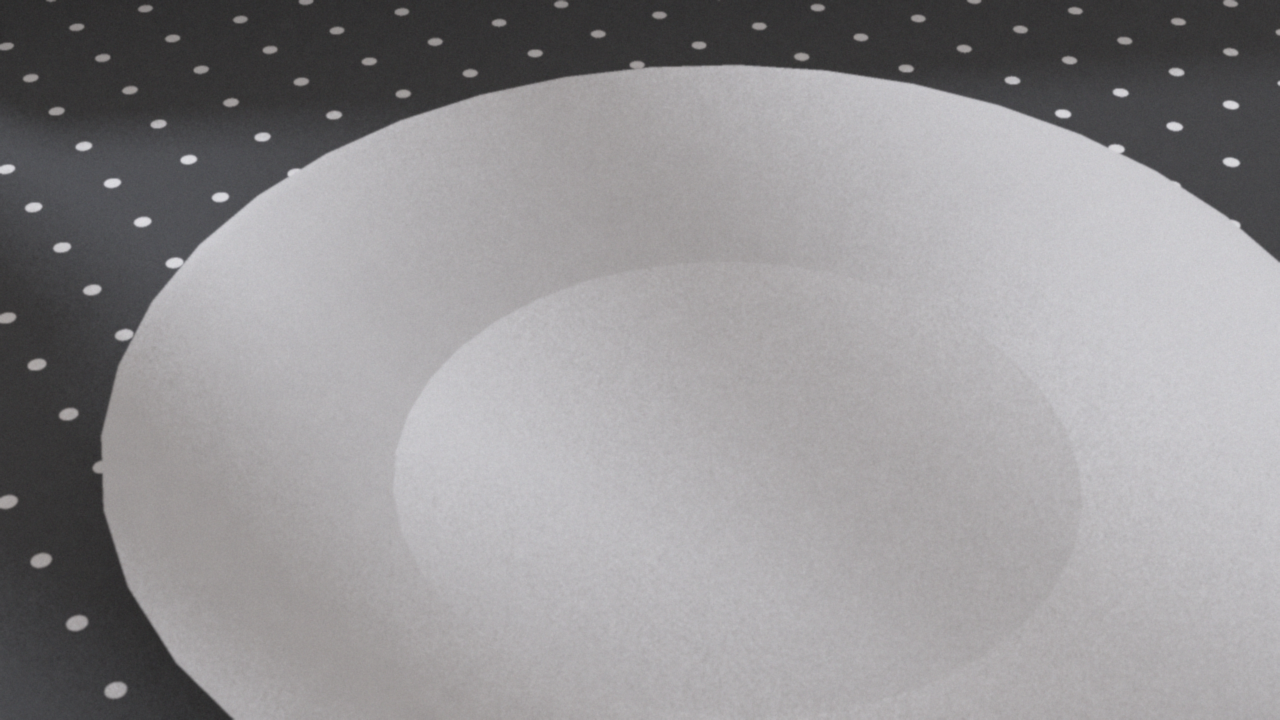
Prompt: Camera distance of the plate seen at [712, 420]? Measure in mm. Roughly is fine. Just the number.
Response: 281

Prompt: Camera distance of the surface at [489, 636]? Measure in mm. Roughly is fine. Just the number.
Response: 249

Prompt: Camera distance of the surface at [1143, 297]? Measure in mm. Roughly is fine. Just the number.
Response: 290

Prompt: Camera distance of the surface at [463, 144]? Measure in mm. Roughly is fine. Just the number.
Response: 316

